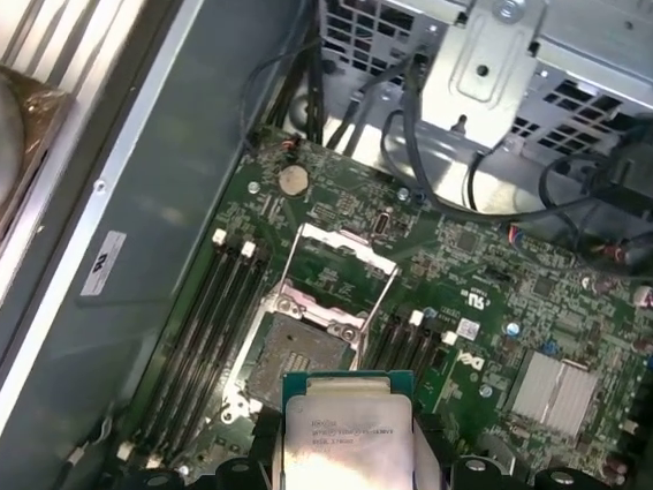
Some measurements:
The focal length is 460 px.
A string stretched from point (95, 27) to point (6, 168) would measure 127mm.
A string stretched from the cpu @ (342, 452) to the motherboard @ (509, 307) would measure 194mm.
A string stretched from point (227, 325) to point (236, 156) would measure 113mm.
A string stretched from point (365, 474) to point (428, 111) would measure 169mm.
In this photo, of point (227, 325) and the cpu @ (342, 452), the more distant one is point (227, 325).
Measured from the camera, point (597, 283) is 303mm away.
Judging by eye, point (95, 27) is 349mm from the camera.
Seen from the camera, the motherboard @ (509, 307) lies at a depth of 302mm.
